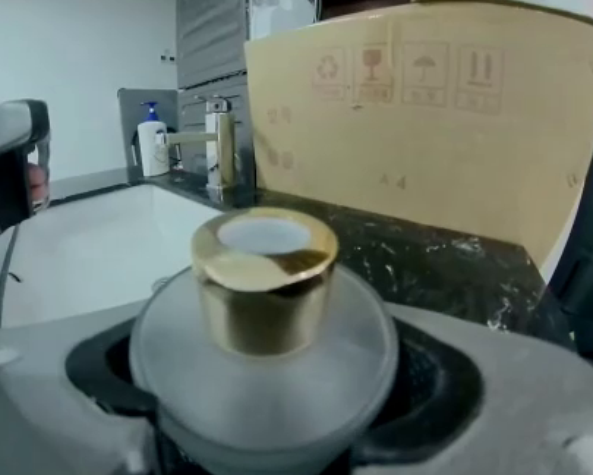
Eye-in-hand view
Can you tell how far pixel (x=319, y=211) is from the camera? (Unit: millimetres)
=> 330 millimetres.
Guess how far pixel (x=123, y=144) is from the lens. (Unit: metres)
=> 1.530 metres.
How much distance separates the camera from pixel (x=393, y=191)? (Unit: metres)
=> 0.287 metres.
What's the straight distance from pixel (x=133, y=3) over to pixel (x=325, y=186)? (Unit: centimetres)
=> 285.1 centimetres.
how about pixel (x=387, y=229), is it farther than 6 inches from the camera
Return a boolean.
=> True
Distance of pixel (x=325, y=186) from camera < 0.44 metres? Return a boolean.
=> True
